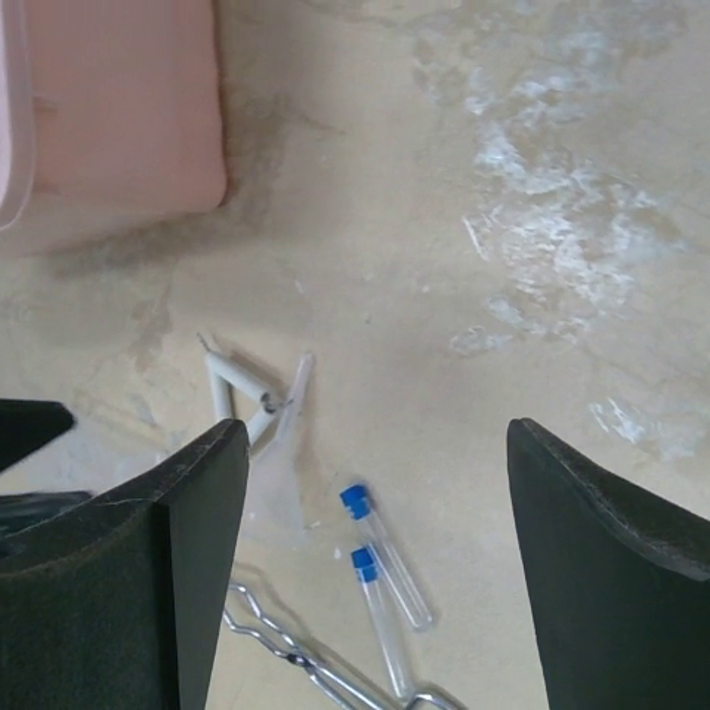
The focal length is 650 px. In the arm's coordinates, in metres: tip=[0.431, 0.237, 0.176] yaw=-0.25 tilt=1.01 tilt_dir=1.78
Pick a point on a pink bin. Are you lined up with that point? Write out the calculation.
Pink bin: pixel (102, 114)
Going straight down, the gripper lands at: (595, 389)
Gap right in the picture ≈ -0.208 m
Gap up in the picture ≈ 0.133 m
Picture right, in the arm's axes = (cos(yaw), sin(yaw)) = (cos(-0.25), sin(-0.25)) = (0.969, -0.247)
Picture up, in the arm's axes = (-sin(yaw), cos(yaw)) = (0.247, 0.969)
Move = gap right * picture right + gap up * picture up = -0.208 * (0.969, -0.247) + 0.133 * (0.247, 0.969) = (-0.169, 0.180) m
Target = tip + move = (0.431, 0.237) + (-0.169, 0.180) = (0.262, 0.417) m
Distance to move = sqrt((-0.169)^2 + 0.180^2) = 0.247 m
Lined up (within 0.02 m)? 0.247 >= 0.02, so no
